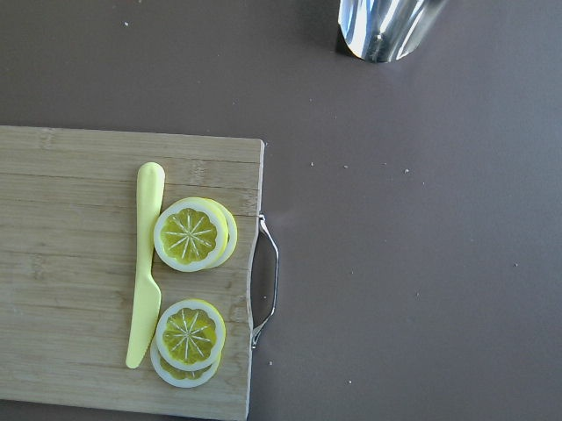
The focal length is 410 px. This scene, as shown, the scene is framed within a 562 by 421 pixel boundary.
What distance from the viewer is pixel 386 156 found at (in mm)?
350

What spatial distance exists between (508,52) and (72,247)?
408mm

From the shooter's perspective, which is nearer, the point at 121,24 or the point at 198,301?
the point at 198,301

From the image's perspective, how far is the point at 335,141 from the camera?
0.352m

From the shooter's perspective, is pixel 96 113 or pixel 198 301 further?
pixel 96 113

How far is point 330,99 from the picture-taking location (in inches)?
13.88

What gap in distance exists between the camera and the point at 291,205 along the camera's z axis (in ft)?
1.162

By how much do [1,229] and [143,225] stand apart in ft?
0.429

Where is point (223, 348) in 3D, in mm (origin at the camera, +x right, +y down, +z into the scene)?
(-49, 117, 342)

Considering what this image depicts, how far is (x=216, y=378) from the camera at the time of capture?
0.342m

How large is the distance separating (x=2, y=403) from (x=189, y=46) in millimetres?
362

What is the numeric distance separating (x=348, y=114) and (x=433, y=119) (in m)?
0.073

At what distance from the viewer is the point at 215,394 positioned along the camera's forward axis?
34.2 cm

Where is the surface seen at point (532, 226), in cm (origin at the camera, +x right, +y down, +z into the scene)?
(21.2, 1.5, 34.4)

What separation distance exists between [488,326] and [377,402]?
11.5 centimetres

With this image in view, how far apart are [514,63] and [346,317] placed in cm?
26.0

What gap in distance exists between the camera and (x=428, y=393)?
34.8 cm

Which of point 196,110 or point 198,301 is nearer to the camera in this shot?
point 198,301

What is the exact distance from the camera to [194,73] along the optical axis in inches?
14.13

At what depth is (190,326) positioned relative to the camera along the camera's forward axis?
0.335 metres

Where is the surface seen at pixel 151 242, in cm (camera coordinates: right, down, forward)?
(-10.8, 2.8, 33.7)
